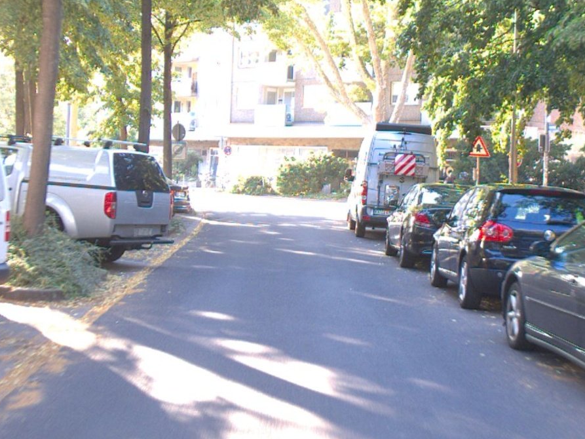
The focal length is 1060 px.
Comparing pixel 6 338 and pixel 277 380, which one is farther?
pixel 6 338

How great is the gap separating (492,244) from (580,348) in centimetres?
401

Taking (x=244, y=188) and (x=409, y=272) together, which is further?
(x=244, y=188)

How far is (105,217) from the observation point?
15797 millimetres

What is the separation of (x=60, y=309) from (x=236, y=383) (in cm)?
437

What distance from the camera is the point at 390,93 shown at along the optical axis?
2543 inches

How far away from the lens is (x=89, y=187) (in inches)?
626

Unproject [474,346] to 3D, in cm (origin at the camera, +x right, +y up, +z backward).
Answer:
(164, -109, -956)

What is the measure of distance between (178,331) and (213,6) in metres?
19.3

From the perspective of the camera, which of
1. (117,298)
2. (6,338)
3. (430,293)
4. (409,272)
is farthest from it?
(409,272)

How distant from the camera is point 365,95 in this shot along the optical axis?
57.0 m

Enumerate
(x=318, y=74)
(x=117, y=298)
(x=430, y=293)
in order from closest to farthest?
(x=117, y=298)
(x=430, y=293)
(x=318, y=74)

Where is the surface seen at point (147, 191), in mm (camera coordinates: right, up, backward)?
(-2244, 418, -16451)

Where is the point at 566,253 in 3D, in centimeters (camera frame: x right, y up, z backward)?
(225, -26, -866)

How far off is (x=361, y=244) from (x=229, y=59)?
5340cm

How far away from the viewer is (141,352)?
29.2 ft

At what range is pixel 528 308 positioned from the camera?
9434 mm

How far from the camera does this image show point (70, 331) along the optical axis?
10.0 m

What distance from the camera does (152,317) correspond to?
1104 cm

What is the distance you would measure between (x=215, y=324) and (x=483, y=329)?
272 cm

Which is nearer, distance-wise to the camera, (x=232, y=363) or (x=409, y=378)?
(x=409, y=378)

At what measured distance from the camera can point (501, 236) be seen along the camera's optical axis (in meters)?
12.1

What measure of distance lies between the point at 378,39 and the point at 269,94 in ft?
67.6
